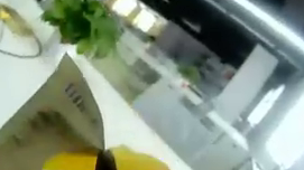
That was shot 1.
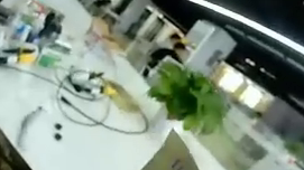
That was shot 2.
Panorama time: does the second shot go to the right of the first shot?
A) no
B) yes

A) no

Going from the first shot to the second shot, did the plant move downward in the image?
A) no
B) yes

B) yes

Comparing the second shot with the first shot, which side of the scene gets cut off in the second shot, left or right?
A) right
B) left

A) right

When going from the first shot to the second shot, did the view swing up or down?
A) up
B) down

A) up

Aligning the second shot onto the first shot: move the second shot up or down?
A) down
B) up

B) up

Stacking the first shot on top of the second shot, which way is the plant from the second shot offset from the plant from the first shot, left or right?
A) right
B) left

A) right

